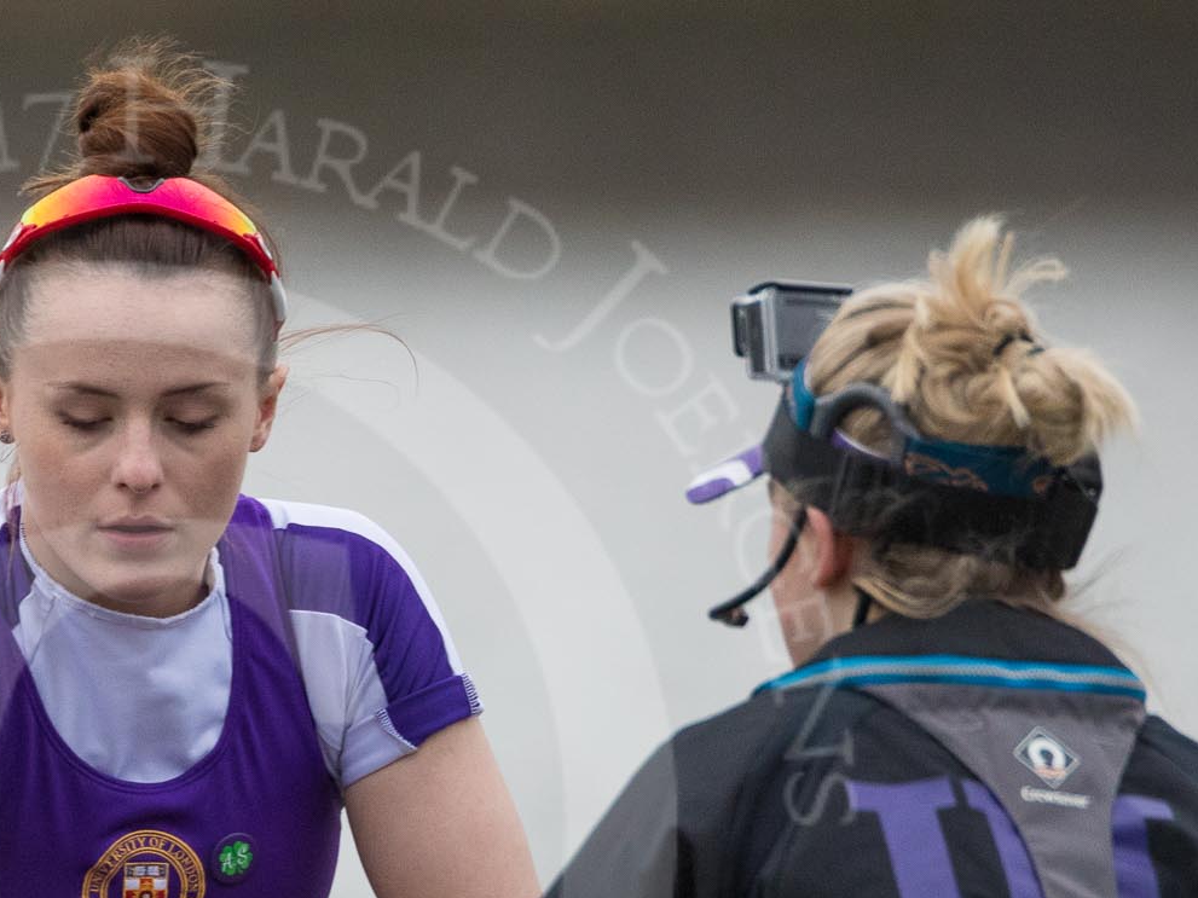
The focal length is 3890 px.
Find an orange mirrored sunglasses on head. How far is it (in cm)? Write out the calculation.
Pixel: (135, 204)
Edge pixels: (21, 219), (255, 224)
Apparent size = √((255 − 21)² + (224 − 219)²) = 234 px
Actual size ≈ 12.3 cm
Distance from the camera = focal length × actual size ÷ apparent size = 3890 × 12.3 ÷ 234 = 204.5 cm
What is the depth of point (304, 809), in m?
2.111
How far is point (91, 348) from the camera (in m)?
1.987
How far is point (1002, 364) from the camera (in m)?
1.732
